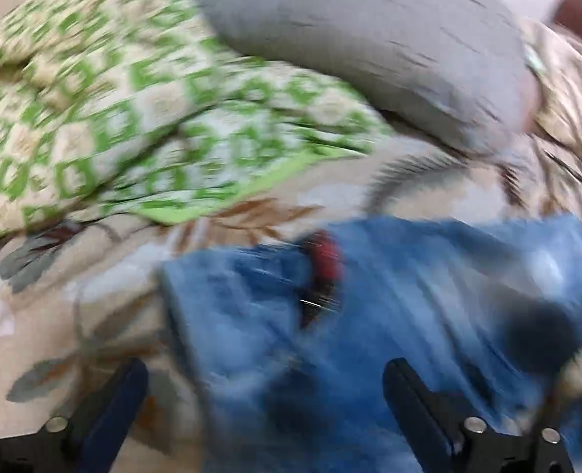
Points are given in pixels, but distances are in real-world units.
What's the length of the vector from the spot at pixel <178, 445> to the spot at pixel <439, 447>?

15.9 cm

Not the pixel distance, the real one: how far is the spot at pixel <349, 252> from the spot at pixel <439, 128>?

28.9 cm

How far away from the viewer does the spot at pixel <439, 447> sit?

6.1 cm

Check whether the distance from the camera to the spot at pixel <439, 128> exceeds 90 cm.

no

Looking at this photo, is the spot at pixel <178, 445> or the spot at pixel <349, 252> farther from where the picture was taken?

the spot at pixel <349, 252>

